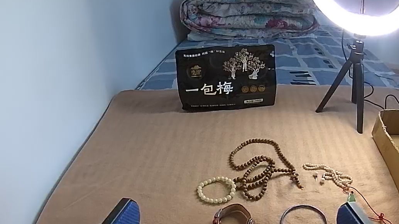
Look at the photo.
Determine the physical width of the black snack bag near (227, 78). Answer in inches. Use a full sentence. Width-wise, the black snack bag near (227, 78) comes in at 6.1 in.
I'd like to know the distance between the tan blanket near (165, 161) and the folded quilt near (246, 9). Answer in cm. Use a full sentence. Taking depth into account, the tan blanket near (165, 161) and the folded quilt near (246, 9) are 95.9 cm apart.
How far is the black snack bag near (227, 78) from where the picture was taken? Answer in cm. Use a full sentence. The range from the camera to the black snack bag near (227, 78) is 55.7 cm.
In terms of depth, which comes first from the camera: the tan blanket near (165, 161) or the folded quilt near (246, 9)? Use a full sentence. Looking at the tan blanket near (165, 161) and the folded quilt near (246, 9), what sits nearer the lens is the tan blanket.
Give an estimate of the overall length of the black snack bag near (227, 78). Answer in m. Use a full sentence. The object referred to as the black snack bag near (227, 78) is roughly 0.240 m long.
